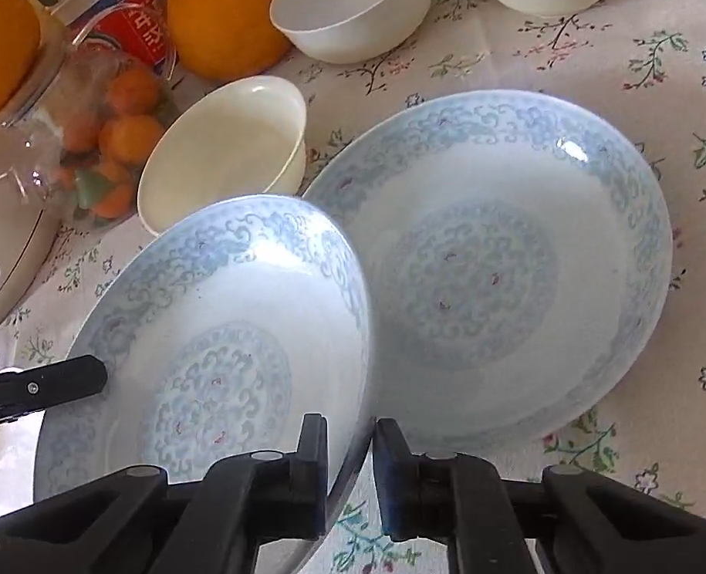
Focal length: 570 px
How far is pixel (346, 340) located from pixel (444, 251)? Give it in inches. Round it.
4
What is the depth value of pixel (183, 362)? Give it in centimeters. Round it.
21
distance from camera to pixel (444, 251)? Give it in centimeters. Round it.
26
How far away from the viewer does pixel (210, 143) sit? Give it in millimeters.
350
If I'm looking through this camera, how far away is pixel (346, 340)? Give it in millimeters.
169
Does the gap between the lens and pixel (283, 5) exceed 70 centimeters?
No
